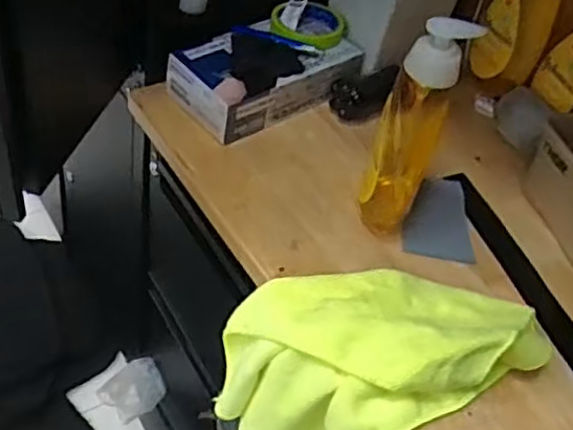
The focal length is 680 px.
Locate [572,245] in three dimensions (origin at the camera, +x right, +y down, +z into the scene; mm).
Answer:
(306, 34, 762)

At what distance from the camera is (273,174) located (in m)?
0.80

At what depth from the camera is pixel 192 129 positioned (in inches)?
31.84

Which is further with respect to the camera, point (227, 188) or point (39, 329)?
point (39, 329)

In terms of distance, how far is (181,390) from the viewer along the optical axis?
110.7 centimetres

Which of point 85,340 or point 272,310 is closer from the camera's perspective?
point 272,310

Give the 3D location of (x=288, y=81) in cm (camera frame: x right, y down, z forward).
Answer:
(0.1, -16.0, 81.9)

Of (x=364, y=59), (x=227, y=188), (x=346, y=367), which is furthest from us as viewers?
(x=364, y=59)

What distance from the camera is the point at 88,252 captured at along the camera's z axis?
1.45 m

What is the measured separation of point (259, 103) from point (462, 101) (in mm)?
306

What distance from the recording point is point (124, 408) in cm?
109.3

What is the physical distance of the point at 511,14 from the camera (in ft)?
2.94

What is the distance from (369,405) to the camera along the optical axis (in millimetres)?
597

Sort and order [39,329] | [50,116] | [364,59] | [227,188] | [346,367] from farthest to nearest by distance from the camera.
[39,329]
[364,59]
[227,188]
[50,116]
[346,367]

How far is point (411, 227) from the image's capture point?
781 mm

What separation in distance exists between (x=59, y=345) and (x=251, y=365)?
887 mm

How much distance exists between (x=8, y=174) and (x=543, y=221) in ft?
1.90

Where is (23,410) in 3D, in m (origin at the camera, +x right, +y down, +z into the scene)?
(-0.539, 0.400, 1.338)

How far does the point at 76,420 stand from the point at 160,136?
79.6 centimetres

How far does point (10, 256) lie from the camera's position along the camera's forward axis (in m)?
1.53

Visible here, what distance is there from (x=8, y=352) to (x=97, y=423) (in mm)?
249

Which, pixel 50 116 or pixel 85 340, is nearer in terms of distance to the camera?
pixel 50 116

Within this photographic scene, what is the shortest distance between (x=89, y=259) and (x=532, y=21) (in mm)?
985
